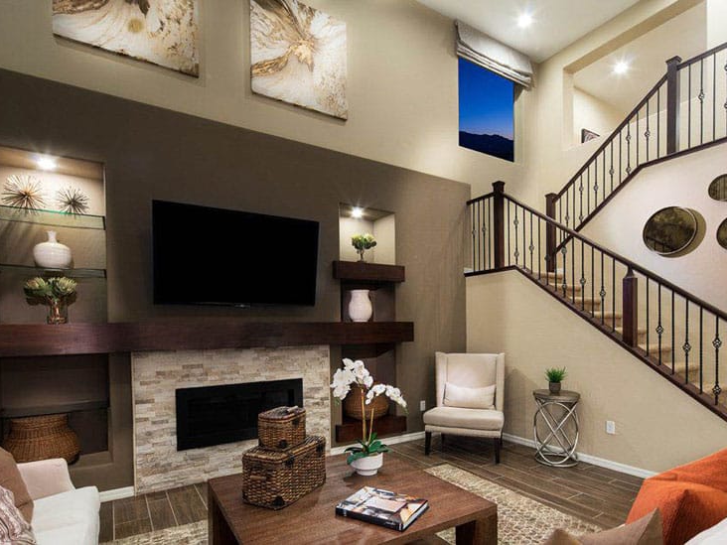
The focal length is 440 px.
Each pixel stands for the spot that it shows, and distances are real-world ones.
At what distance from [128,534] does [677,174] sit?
5.89 m

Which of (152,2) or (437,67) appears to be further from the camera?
(437,67)

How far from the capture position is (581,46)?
6.39 meters

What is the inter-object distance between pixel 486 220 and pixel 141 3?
4393mm

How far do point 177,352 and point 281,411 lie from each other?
1.70 meters

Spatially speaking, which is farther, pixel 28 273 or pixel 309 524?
pixel 28 273

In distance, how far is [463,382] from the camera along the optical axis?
4.69 meters

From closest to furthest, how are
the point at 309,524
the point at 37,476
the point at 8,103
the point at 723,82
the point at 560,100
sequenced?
the point at 309,524
the point at 37,476
the point at 8,103
the point at 723,82
the point at 560,100

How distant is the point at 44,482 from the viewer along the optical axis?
233 cm

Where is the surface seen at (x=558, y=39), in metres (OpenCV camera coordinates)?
(2.88, -3.44, 6.43)

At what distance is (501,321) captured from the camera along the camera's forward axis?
16.7 feet

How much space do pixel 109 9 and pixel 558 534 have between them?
4.77m

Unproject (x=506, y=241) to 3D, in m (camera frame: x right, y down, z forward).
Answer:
(2.08, -0.45, 6.38)

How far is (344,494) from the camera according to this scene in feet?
7.44

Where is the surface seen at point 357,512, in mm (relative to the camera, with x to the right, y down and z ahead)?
(-28, 1093, 2000)

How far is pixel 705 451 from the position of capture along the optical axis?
10.8ft

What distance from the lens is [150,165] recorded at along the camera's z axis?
12.1 feet

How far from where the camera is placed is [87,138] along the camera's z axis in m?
3.47

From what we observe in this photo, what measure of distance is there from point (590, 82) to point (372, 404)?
6.96m

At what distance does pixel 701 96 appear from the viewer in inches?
187

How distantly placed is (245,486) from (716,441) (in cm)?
341

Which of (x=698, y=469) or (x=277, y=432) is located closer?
(x=698, y=469)

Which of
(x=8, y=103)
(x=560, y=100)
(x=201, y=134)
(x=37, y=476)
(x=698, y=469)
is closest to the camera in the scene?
(x=698, y=469)
